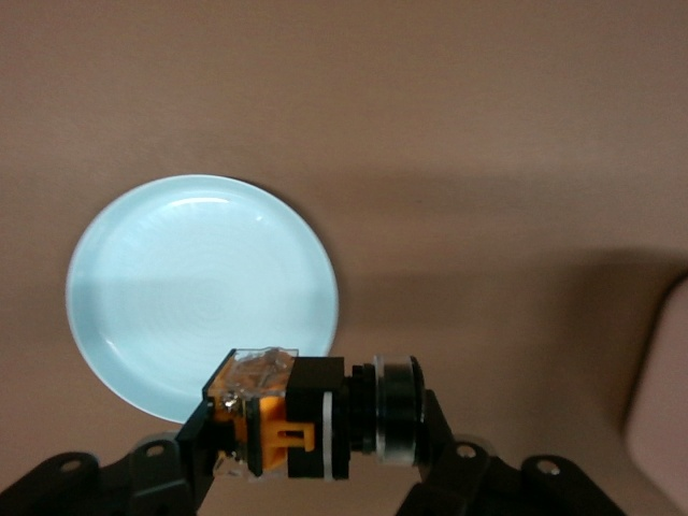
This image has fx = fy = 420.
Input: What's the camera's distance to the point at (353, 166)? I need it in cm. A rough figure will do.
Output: 30 cm
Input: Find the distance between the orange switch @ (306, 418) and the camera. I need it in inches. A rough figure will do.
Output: 5 in
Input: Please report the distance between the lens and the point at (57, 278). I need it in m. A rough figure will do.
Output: 0.30 m
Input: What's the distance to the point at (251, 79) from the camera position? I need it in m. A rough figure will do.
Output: 0.28 m
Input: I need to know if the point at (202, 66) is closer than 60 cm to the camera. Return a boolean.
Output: true
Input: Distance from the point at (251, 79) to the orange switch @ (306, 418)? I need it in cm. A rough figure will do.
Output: 24 cm
